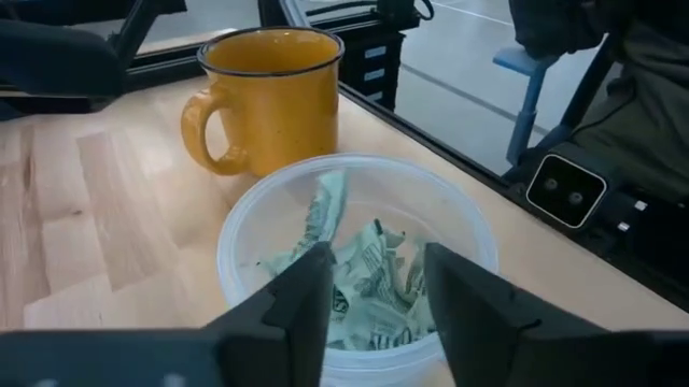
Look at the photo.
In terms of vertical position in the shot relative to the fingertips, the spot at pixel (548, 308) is further down.
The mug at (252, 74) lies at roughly 23.2 cm from the camera.
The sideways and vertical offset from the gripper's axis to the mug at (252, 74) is 7.4 cm left and 5.3 cm up.
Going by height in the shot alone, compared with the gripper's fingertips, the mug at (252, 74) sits higher.
